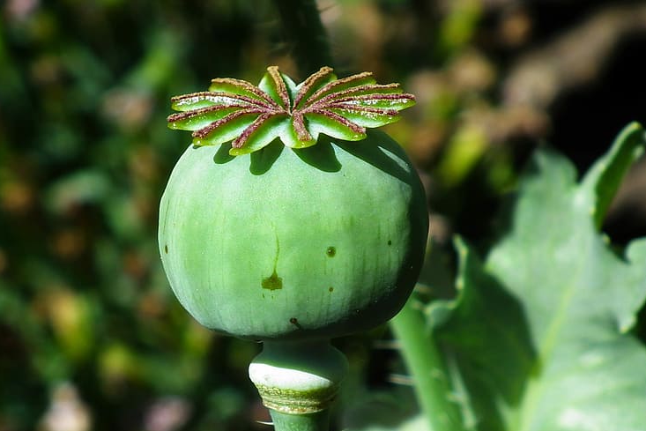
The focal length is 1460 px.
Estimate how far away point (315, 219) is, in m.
0.220
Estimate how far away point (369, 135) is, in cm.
23.2
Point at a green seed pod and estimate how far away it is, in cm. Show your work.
Pixel: (293, 210)
Edges: (280, 339), (309, 78)
Span in the image = √((309 - 280)² + (339 - 78)²) = 263 px
Physical span ≈ 4.1 cm
Depth = focal length · physical span / span in the image = 1460 · 4.1 / 263 = 22.8 cm
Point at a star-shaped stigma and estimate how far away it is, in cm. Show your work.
Pixel: (287, 110)
Edges: (167, 119), (414, 100)
Span in the image = √((414 - 167)² + (119 - 100)²) = 248 px
Physical span ≈ 3.8 cm
Depth = focal length · physical span / span in the image = 1460 · 3.8 / 248 = 22.4 cm
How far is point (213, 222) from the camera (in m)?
0.225
